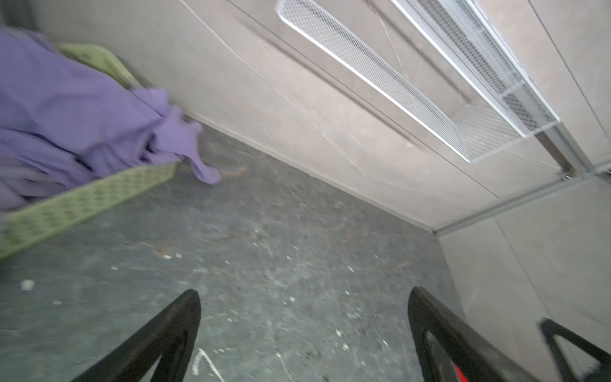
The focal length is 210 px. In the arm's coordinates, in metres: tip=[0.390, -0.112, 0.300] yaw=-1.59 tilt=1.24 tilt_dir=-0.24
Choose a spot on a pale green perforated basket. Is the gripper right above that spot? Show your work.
Pale green perforated basket: pixel (90, 196)
Where the gripper would land: (185, 356)
Gap right in the image ≈ -0.161 m
Gap up in the image ≈ 0.133 m
Image right, in the arm's axes = (cos(yaw), sin(yaw)) = (cos(-1.59), sin(-1.59)) = (-0.019, -1.000)
Image up, in the arm's axes = (-sin(yaw), cos(yaw)) = (1.000, -0.019)
Move = gap right * image right + gap up * image up = -0.161 * (-0.019, -1.000) + 0.133 * (1.000, -0.019) = (0.136, 0.158) m
New position = tip + move = (0.390, -0.112) + (0.136, 0.158) = (0.526, 0.046) m
Distance to move = sqrt(0.136^2 + 0.158^2) = 0.208 m
Lined up (within 0.02 m)? 0.208 >= 0.02, so no
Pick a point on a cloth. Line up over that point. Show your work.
Cloth: pixel (81, 129)
Where the gripper would land: (185, 356)
Gap right in the image ≈ -0.194 m
Gap up in the image ≈ 0.189 m
Image right, in the arm's axes = (cos(yaw), sin(yaw)) = (cos(-1.59), sin(-1.59)) = (-0.019, -1.000)
Image up, in the arm's axes = (-sin(yaw), cos(yaw)) = (1.000, -0.019)
Move = gap right * image right + gap up * image up = -0.194 * (-0.019, -1.000) + 0.189 * (1.000, -0.019) = (0.193, 0.190) m
New position = tip + move = (0.390, -0.112) + (0.193, 0.190) = (0.583, 0.078) m
Distance to move = sqrt(0.193^2 + 0.190^2) = 0.271 m
Lined up before the move (within 0.02 m)? 0.271 >= 0.02, so no
